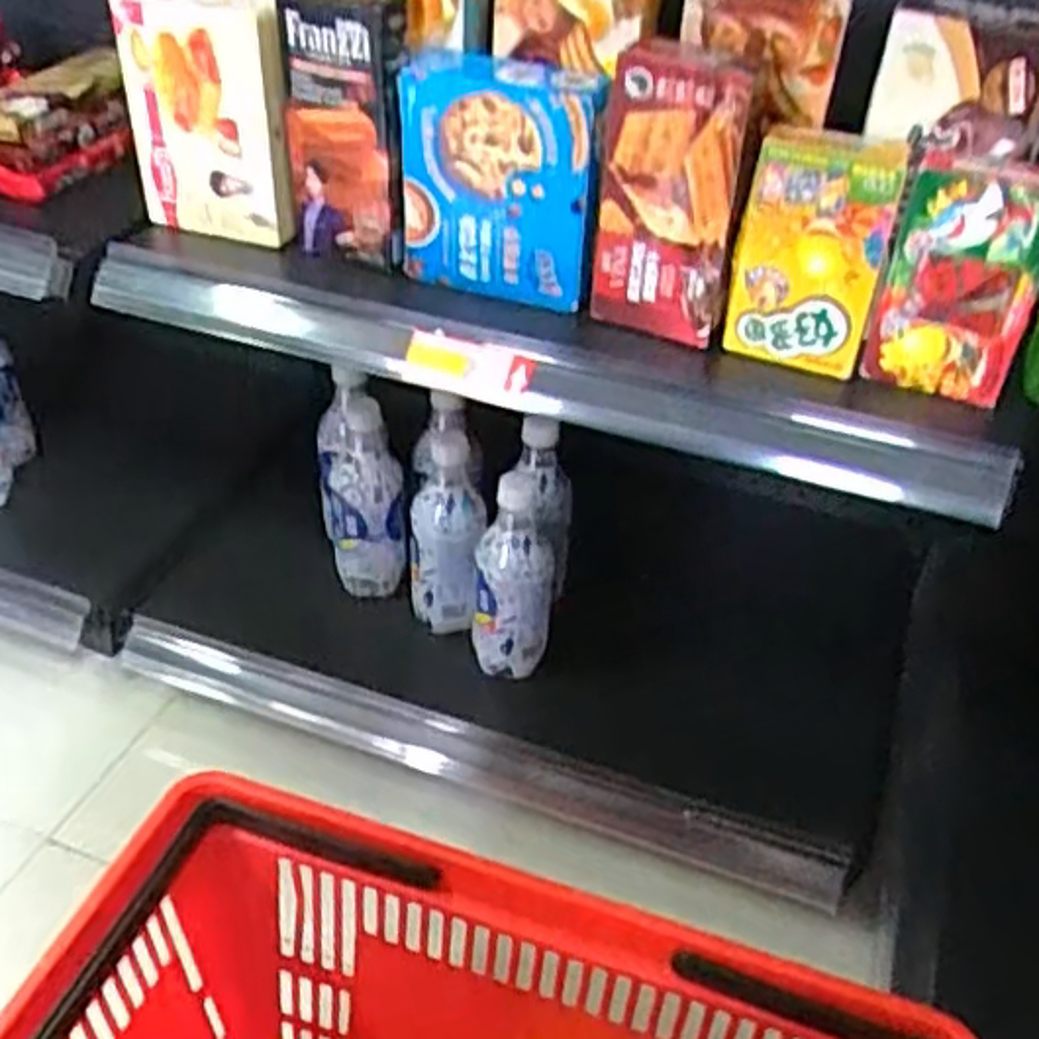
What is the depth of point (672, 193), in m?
0.74
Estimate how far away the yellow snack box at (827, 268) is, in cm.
75.9
